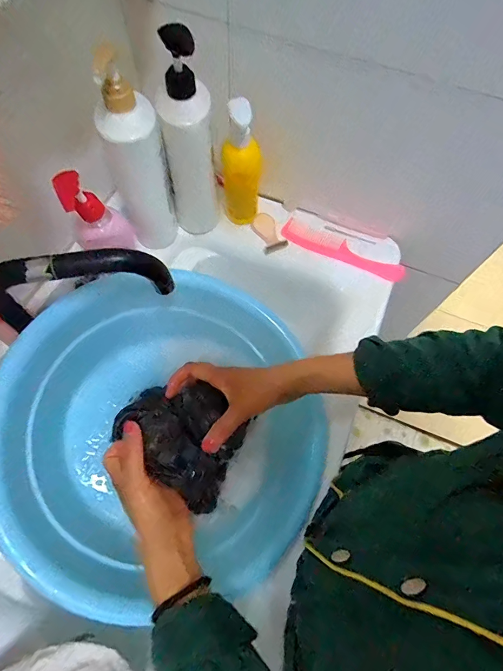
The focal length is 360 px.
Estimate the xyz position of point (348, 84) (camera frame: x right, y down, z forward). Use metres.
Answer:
(0.126, -0.329, 0.473)

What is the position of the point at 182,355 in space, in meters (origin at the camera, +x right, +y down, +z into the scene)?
(-0.108, 0.031, 0.566)

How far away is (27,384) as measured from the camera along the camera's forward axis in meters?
0.41

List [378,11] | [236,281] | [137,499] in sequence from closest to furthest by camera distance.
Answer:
[137,499] < [378,11] < [236,281]

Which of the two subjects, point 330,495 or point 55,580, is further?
point 330,495

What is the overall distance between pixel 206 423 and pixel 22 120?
1.504 ft

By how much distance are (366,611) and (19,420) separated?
14.78 inches

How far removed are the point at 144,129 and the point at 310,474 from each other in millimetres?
501

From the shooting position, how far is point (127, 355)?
54.4 centimetres

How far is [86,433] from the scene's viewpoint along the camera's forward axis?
502 millimetres

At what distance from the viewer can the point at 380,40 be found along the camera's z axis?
420mm

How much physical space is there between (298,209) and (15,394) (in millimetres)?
507

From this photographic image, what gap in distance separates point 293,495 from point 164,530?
0.22 metres

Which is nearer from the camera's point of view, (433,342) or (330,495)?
(433,342)

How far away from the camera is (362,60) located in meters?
0.44

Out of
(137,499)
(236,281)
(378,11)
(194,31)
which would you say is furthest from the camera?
(236,281)

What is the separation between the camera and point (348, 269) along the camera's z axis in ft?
1.97

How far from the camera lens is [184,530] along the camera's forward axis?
34.8 cm

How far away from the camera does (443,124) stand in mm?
474

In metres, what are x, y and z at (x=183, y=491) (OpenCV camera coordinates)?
(-0.077, 0.177, 0.411)

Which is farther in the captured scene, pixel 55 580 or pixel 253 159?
pixel 253 159

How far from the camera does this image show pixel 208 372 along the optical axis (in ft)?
1.31

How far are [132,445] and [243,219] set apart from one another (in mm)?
425
